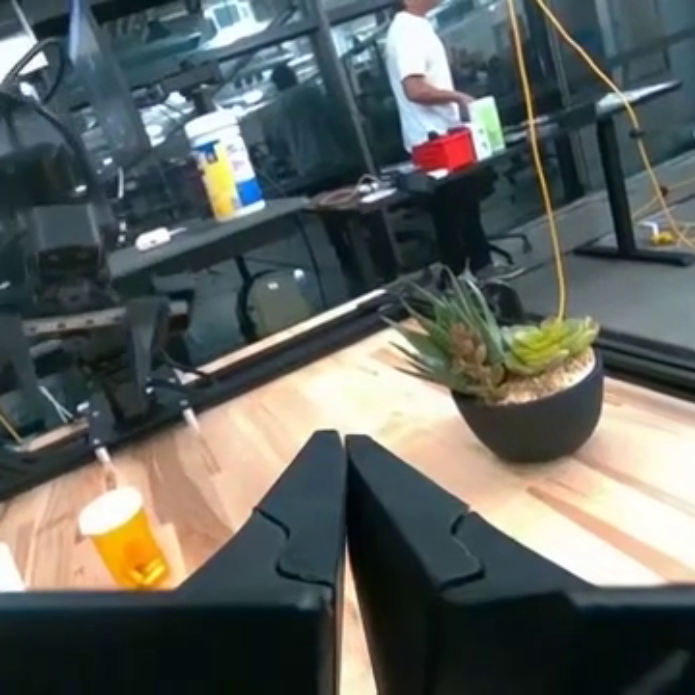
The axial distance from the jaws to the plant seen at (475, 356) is 29 cm.
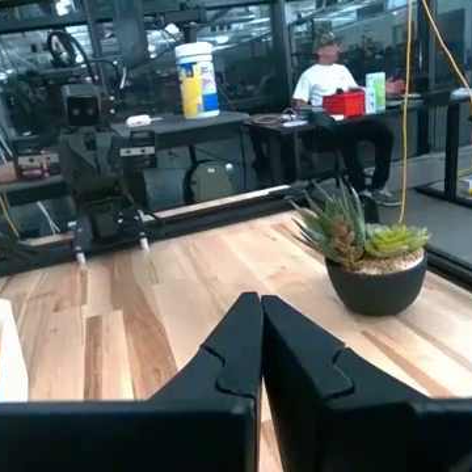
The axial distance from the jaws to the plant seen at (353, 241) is 30 cm.
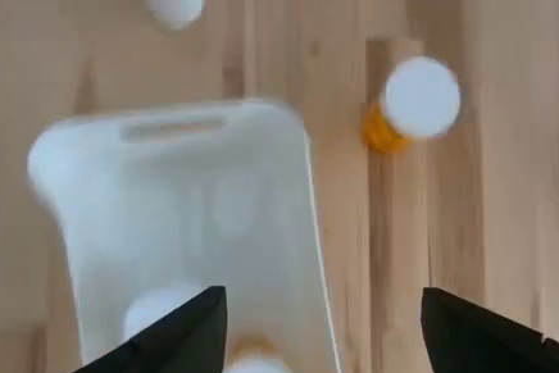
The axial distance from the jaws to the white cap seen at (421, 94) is 15 cm.
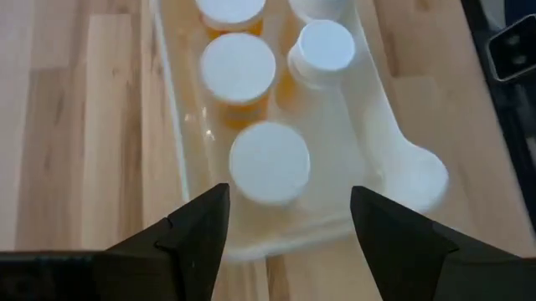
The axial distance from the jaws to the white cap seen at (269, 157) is 5 cm.
